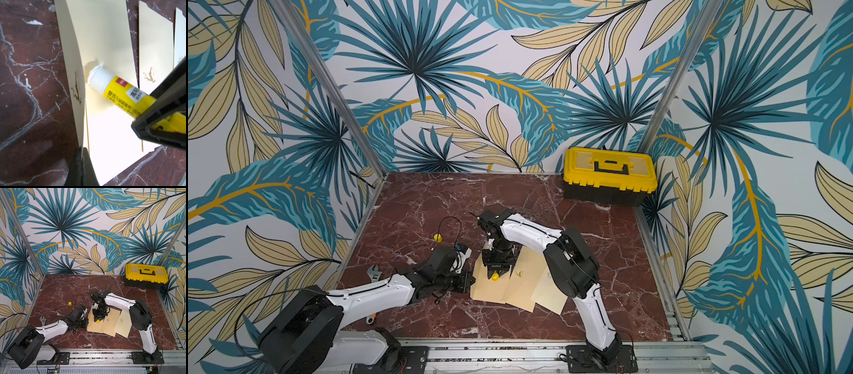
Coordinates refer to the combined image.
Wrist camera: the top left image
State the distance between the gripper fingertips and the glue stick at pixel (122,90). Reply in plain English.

Straight-line range from the fingertips to the glue stick at pixel (122,90): 65 millimeters.

